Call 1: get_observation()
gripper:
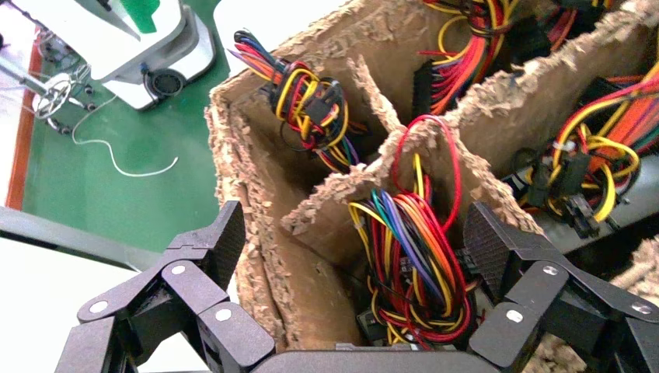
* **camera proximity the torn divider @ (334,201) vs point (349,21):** torn divider @ (334,201)
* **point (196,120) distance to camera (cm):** 163.6
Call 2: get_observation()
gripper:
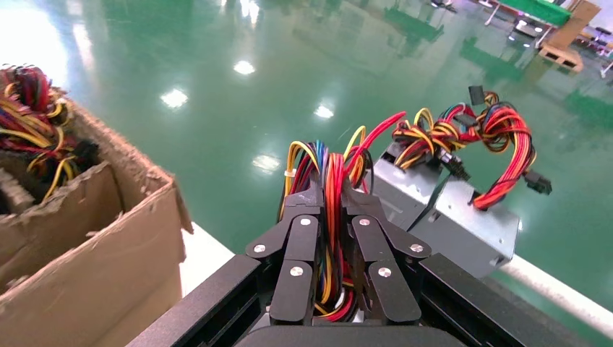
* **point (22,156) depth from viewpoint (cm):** 29.9
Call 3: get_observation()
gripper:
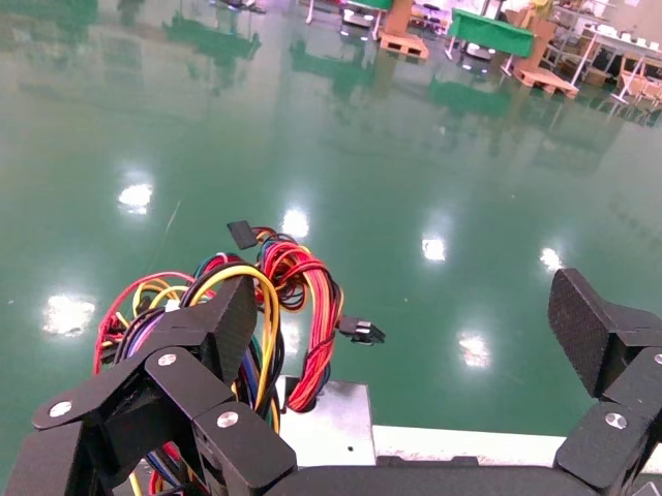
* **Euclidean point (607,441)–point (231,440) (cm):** 6.2
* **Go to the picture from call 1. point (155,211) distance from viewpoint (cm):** 147.4
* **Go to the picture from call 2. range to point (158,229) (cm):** 30.8
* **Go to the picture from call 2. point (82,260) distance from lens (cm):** 24.0
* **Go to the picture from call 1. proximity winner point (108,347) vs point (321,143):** point (108,347)
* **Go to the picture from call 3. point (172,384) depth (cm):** 9.2
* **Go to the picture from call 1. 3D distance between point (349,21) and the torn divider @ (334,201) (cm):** 11.4
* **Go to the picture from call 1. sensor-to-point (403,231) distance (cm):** 17.0
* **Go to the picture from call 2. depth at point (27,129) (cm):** 28.8
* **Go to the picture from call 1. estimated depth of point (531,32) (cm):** 20.9
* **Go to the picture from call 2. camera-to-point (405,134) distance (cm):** 33.5
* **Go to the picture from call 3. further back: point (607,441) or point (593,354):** point (593,354)
